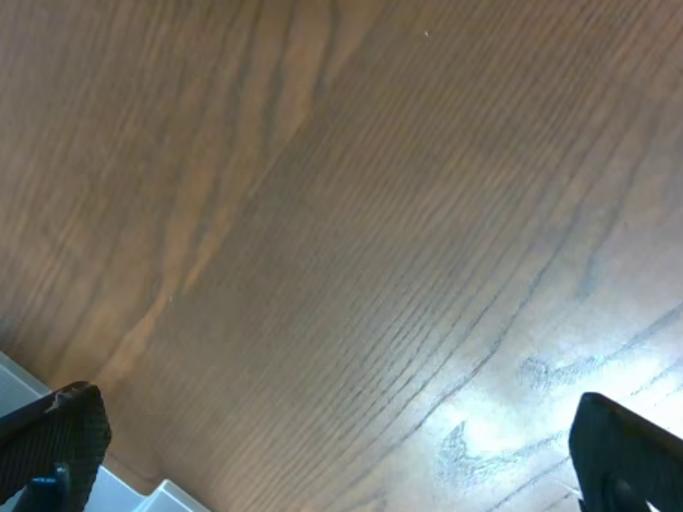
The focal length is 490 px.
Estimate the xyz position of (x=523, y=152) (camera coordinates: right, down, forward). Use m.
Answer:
(0.094, -0.053, 0.251)

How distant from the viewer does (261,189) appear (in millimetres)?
281

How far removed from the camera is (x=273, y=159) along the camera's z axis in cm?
27.6

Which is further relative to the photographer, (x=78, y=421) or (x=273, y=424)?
(x=273, y=424)

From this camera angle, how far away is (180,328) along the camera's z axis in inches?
12.33

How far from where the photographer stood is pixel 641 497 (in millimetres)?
75

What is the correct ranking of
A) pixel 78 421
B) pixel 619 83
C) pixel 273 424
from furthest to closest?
pixel 273 424
pixel 619 83
pixel 78 421

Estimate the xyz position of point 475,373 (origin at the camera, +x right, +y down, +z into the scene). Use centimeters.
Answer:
(7.7, 6.8, 28.4)

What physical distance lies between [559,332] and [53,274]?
12.55 inches

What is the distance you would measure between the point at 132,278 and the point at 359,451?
7.19 inches

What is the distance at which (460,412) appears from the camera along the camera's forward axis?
292 millimetres

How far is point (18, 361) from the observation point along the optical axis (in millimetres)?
344

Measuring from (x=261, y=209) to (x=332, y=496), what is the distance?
19.4 centimetres

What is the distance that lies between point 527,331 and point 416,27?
173 millimetres

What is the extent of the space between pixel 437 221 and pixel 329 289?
7.4cm

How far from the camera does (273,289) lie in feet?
0.968

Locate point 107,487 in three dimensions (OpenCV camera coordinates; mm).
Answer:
(-168, 166, 345)

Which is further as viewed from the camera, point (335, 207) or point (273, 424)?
point (273, 424)

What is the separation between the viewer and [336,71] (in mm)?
258

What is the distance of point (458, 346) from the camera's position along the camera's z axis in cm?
28.2

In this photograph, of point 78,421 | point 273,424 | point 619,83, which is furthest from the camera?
point 273,424

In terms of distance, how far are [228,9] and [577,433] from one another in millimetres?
259
